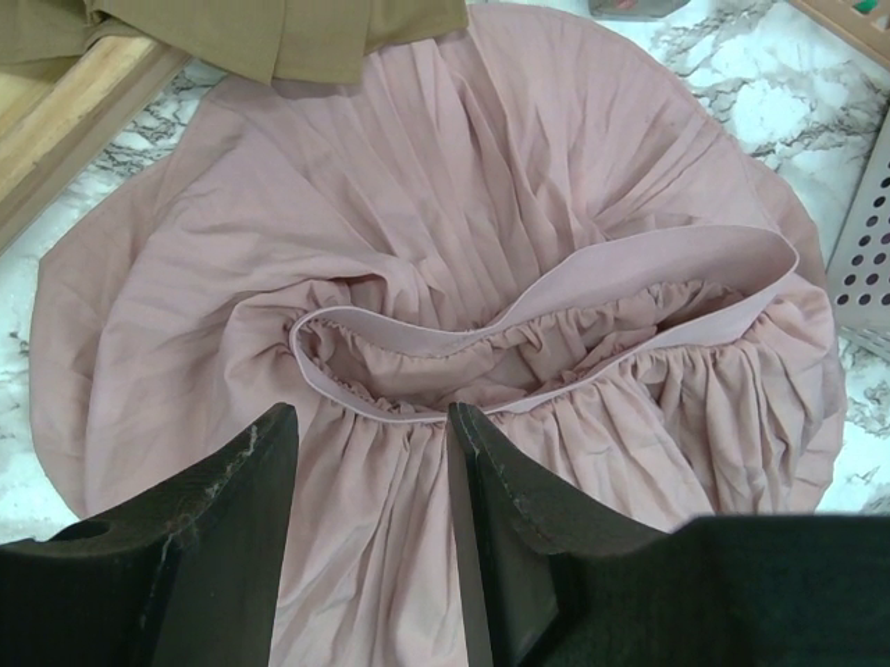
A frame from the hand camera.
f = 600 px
- Horizontally speaking, would a leftward step take the gripper toward the pink waistband at x=740, y=257? Format: JSON
- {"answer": false}
- Seen in this image, does the gripper lie right or left of the white perforated basket at x=879, y=264? Format: JSON
- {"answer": "left"}
